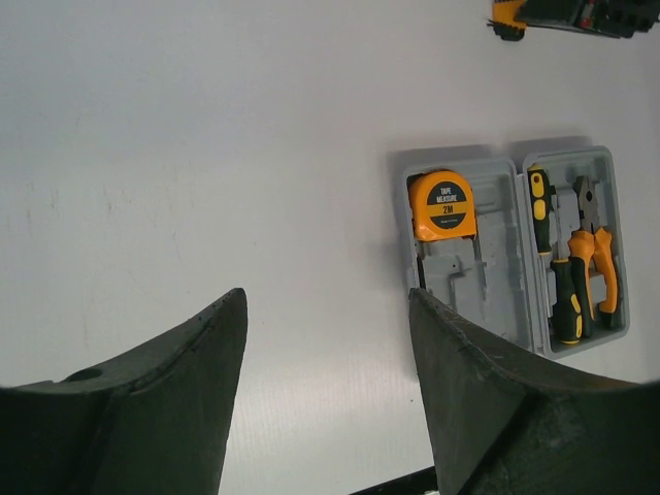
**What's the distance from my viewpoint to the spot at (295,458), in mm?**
328 mm

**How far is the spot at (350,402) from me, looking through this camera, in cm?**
34.3 cm

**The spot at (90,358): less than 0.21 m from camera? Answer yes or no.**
no

